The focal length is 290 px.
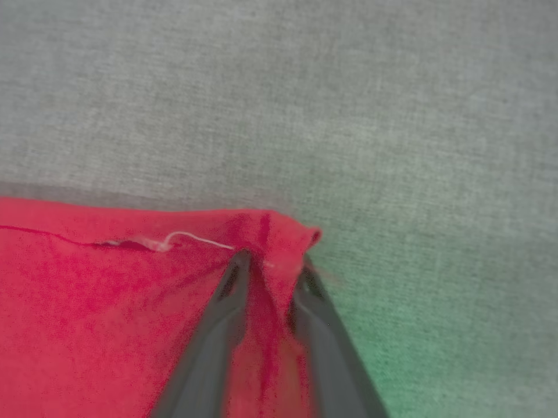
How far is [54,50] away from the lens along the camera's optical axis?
0.114m

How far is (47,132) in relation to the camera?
10.9 centimetres

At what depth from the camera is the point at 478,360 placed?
4.25 inches

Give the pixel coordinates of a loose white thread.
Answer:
(193, 238)

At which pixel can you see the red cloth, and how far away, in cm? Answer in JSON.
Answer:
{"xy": [37, 291], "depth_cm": 9.3}

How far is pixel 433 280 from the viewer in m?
0.109

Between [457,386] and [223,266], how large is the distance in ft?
0.318

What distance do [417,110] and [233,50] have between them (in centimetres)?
7.7

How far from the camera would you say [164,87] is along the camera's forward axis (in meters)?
0.112

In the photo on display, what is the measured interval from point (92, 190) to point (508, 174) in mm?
162

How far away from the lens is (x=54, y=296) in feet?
0.305

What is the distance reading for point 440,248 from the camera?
110 mm

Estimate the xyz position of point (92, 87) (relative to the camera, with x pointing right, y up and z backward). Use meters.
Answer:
(-0.077, 0.050, -0.112)

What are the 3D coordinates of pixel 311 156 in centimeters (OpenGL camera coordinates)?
(1.3, 2.0, -11.1)

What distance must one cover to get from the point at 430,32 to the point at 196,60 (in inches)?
3.84

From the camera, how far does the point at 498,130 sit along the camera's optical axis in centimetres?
11.6
